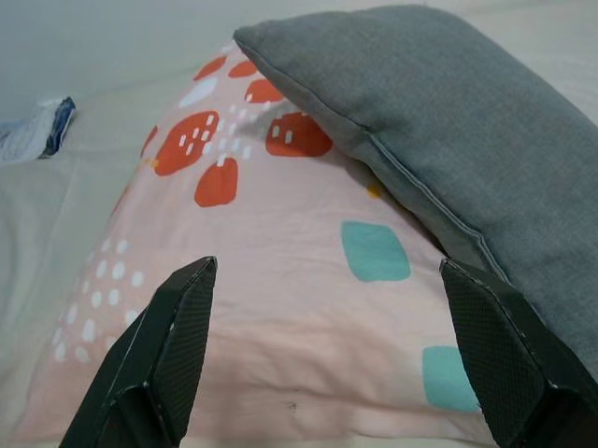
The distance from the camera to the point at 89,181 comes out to 68.8 centimeters.
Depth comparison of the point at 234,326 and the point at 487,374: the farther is the point at 234,326.
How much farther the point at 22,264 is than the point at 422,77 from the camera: 30.7 centimeters.
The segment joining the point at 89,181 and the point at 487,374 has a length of 74.4 centimeters.
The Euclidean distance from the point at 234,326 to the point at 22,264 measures 49.7 centimeters.
